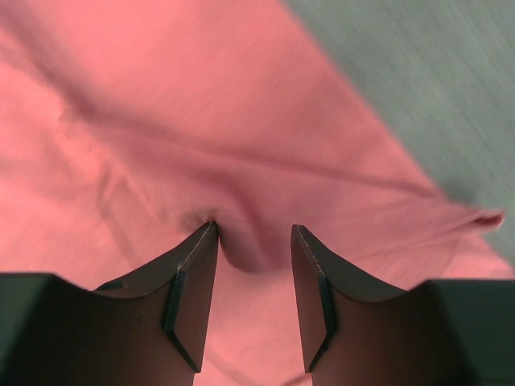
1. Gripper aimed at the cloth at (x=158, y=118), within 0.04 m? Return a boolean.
False
